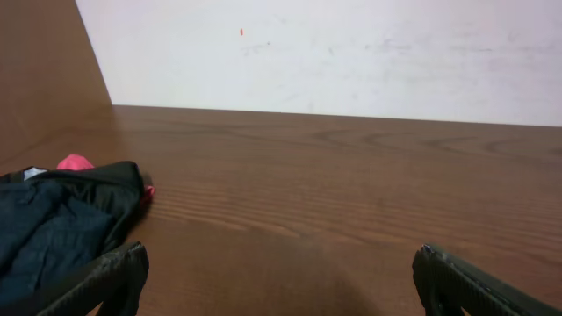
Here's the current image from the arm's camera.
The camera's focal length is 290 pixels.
Give the straight-line distance between the navy garment @ (67, 209) and the tool tip. -> Close to 335 mm.
